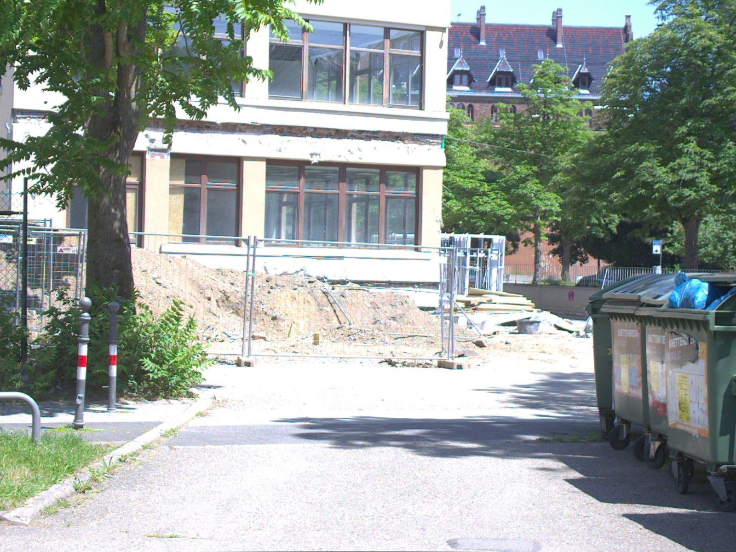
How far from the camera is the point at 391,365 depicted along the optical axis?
2691cm

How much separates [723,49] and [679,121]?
3.98 m

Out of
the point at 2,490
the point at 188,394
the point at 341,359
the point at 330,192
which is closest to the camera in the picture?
the point at 2,490

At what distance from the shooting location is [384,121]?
46.7m

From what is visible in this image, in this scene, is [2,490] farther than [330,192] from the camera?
No

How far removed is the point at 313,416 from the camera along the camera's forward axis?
16.9 metres

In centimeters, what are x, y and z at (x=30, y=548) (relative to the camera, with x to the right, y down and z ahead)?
(-178, 143, 829)

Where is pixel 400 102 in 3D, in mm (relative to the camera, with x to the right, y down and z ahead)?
(981, -5144, 47185)

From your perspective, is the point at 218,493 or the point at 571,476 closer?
the point at 218,493

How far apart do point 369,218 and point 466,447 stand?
39446 millimetres

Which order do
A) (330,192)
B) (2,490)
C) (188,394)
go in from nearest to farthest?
(2,490), (188,394), (330,192)

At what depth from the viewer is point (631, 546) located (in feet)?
29.2

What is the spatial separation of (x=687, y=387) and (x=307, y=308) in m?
24.4

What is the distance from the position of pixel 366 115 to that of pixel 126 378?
32.1m

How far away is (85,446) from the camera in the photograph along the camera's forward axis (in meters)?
11.5

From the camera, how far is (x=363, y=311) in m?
34.9

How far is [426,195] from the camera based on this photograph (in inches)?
1878

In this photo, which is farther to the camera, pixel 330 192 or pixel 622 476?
pixel 330 192

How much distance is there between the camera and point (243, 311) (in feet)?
111

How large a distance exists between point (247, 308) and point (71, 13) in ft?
67.8

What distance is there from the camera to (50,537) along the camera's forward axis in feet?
28.0

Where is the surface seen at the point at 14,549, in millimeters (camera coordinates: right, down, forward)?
(-1857, 1428, 8252)

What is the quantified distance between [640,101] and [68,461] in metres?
48.2
